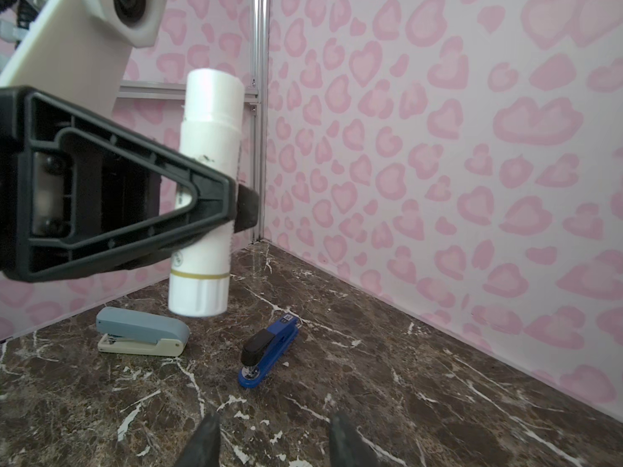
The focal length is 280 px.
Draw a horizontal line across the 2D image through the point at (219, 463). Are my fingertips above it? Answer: Yes.
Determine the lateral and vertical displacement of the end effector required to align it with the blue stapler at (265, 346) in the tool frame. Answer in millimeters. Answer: Move 8 millimeters to the left and 244 millimeters down.
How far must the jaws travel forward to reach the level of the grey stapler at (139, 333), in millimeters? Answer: Something like 297 millimeters.
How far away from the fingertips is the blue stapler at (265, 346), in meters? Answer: Something like 0.359 meters.
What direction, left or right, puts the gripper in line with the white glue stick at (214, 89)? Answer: Left, I think.
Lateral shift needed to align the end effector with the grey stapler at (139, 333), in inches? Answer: Maybe 8.6 inches to the left.
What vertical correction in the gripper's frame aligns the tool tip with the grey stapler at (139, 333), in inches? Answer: Move the gripper 9.7 inches down.
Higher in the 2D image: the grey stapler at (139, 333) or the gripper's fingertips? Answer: In the 2D image, the grey stapler at (139, 333) appears higher than the gripper's fingertips.
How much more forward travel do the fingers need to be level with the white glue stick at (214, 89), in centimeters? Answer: Still 5.9 centimeters.
